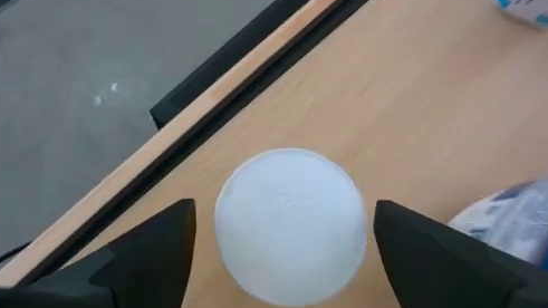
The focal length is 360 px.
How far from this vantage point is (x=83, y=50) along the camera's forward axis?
1182 mm

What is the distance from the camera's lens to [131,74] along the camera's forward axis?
1174mm

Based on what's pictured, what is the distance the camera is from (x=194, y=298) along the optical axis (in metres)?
0.156

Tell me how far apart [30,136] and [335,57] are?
121.2cm

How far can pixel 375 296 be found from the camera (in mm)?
165

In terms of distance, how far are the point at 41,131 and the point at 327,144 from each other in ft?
3.952

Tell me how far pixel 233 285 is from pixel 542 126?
0.178 m

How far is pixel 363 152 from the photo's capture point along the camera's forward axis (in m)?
0.181

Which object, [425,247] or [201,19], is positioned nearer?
[425,247]

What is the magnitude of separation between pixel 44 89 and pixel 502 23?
1.290 meters

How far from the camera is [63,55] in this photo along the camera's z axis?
3.841 ft

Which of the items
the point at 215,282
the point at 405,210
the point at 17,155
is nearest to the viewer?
the point at 405,210

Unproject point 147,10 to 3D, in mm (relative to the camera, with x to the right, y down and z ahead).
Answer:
(-443, -504, 1237)

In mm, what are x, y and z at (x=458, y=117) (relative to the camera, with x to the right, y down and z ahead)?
(95, -19, 191)

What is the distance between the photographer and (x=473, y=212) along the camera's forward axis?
0.160m

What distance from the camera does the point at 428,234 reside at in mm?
82

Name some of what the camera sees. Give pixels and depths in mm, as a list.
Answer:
- white bottle cap (291, 224): 104 mm
